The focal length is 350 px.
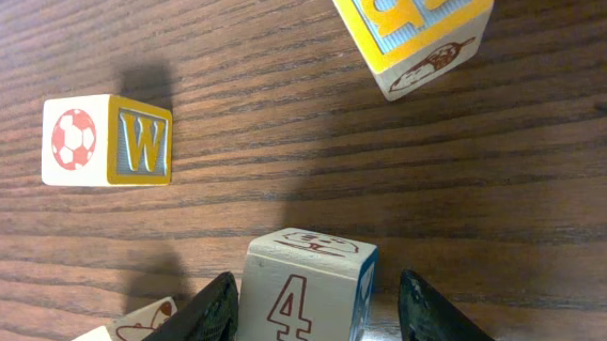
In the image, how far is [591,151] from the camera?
0.091 meters

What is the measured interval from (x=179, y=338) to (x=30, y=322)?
15.4cm

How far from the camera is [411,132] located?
107 mm

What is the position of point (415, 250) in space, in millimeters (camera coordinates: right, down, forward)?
(34, 25, 105)

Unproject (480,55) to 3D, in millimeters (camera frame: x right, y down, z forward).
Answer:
(52, -34, 101)

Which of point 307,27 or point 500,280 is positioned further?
point 307,27

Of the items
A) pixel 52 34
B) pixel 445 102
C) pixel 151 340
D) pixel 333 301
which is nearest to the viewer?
pixel 151 340

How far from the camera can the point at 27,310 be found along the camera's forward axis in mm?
166

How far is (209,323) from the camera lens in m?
0.073

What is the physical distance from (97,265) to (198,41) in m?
0.105

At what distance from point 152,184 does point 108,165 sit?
0.020 m

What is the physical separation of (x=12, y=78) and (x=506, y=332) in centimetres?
23.6

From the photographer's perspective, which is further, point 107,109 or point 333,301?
point 107,109

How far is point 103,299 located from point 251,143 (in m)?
0.097

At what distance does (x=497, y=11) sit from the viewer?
0.100 m

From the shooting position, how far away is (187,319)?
0.068 m

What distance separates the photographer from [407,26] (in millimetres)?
80

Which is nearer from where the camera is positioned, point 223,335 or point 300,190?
point 223,335

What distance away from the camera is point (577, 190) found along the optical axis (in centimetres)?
9.1

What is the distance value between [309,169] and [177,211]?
57 mm

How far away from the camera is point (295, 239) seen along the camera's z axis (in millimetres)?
99

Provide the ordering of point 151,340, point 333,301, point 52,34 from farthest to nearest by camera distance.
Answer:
point 52,34
point 333,301
point 151,340

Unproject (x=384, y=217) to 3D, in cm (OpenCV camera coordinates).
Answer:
(2.6, 1.5, 10.9)
